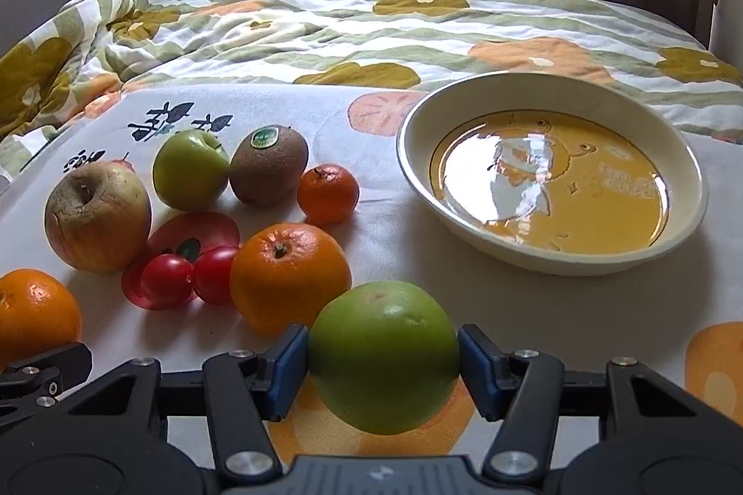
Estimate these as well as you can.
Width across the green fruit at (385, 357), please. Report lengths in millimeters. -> 44 millimeters.
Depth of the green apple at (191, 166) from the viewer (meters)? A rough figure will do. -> 0.27 meters.
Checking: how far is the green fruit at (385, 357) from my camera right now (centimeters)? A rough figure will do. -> 12 centimeters.
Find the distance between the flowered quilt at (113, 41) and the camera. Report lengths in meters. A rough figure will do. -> 1.03 meters.
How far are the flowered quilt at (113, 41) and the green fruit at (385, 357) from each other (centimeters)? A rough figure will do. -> 131 centimeters.
